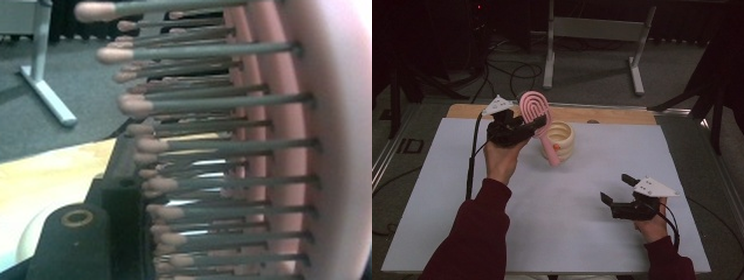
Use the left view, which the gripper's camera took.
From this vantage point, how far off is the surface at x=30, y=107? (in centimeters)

The surface at x=30, y=107 sits about 162.1 cm away.

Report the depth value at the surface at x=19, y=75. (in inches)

Around 71.1 in.

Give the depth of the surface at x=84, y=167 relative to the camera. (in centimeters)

That's 48.6 cm.

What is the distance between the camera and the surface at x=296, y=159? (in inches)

That's 2.4 in.

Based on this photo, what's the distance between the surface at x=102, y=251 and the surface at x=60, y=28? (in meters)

Roughly 2.321 m.

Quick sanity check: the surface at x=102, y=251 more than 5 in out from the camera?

Nope.

